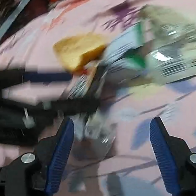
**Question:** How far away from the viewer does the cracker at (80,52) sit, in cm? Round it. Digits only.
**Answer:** 27

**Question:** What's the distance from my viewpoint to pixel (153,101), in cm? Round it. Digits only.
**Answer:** 16

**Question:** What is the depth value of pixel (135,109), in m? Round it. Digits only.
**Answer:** 0.17

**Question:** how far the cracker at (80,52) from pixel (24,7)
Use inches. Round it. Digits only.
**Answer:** 66

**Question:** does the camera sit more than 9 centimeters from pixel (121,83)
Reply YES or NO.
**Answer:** YES

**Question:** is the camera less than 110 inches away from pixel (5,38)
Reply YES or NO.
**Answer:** YES

